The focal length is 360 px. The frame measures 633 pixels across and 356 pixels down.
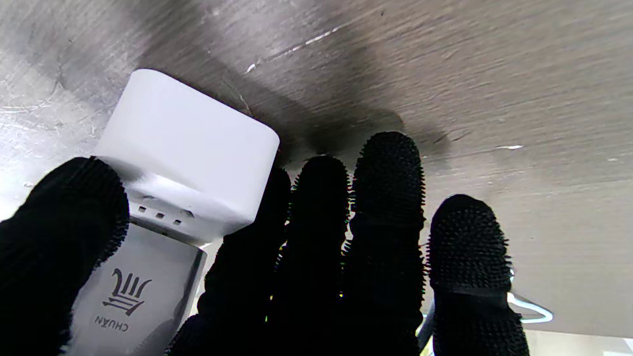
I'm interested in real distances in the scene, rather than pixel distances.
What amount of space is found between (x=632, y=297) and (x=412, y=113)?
0.740 feet

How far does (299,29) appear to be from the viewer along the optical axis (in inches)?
2.93

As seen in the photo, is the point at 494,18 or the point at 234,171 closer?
the point at 494,18

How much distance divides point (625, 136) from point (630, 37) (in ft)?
0.115

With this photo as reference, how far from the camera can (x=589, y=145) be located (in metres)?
0.100

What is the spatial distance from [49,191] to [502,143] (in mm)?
113

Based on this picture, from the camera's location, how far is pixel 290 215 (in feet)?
0.337

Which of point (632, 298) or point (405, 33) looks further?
point (632, 298)

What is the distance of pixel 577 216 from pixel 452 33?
0.103 meters

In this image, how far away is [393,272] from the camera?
3.31 inches

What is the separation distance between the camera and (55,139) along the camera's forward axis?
5.64 inches

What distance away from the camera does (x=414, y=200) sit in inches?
3.47

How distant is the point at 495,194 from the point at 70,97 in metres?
0.149

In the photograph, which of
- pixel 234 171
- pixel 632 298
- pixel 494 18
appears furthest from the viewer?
pixel 632 298

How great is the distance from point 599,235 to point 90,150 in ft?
0.693

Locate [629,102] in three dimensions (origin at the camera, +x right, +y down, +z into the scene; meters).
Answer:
(0.067, -0.016, 0.083)

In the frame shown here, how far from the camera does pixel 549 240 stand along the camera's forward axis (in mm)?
165

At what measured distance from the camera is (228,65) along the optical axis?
8.7cm

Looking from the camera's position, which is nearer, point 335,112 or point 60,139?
point 335,112

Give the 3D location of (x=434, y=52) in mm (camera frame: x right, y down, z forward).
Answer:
(24, -26, 77)

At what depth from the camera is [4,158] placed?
177 millimetres

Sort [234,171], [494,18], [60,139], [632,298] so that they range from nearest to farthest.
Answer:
[494,18] → [234,171] → [60,139] → [632,298]

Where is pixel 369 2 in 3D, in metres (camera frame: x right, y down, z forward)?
(0.009, -0.032, 0.067)
